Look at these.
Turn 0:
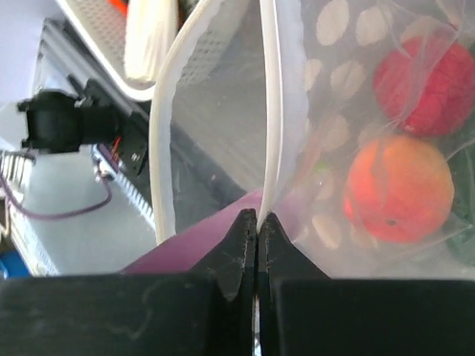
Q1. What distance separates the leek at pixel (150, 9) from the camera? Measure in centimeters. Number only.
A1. 36

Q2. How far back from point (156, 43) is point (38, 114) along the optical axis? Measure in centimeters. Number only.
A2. 15

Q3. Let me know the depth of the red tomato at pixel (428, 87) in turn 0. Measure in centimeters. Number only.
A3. 27

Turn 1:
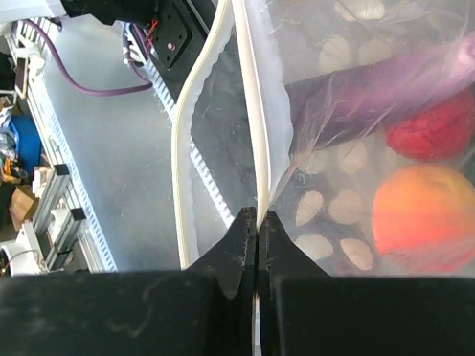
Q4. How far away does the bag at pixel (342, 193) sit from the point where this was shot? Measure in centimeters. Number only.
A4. 26

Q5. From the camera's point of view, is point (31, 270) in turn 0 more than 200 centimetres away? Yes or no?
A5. no

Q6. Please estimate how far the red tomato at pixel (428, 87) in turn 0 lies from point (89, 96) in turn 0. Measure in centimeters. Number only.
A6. 56

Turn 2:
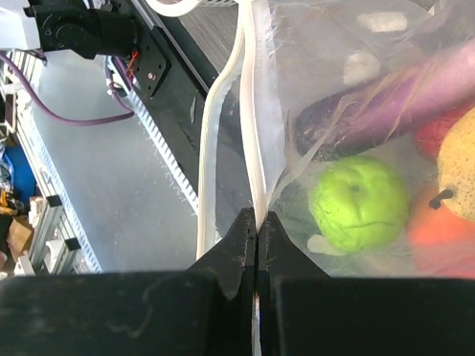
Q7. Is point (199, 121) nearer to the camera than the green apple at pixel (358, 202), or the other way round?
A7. green apple at pixel (358, 202)

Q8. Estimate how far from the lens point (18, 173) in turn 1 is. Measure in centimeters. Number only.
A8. 334

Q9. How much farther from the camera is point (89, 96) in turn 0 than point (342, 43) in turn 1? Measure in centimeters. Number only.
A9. 39

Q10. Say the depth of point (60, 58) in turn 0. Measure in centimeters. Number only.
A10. 74

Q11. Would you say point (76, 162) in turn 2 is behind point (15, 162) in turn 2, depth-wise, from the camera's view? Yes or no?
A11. no

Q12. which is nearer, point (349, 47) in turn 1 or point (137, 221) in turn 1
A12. point (349, 47) in turn 1

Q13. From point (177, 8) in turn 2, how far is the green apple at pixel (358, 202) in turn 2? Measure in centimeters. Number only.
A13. 27

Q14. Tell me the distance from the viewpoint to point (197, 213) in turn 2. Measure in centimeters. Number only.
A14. 53

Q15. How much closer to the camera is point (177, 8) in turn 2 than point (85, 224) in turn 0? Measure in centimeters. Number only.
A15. 38

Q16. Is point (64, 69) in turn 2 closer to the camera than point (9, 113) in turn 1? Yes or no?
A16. yes

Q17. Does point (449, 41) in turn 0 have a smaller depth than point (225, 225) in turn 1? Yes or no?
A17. yes

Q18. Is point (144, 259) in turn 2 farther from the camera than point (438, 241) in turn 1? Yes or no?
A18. yes

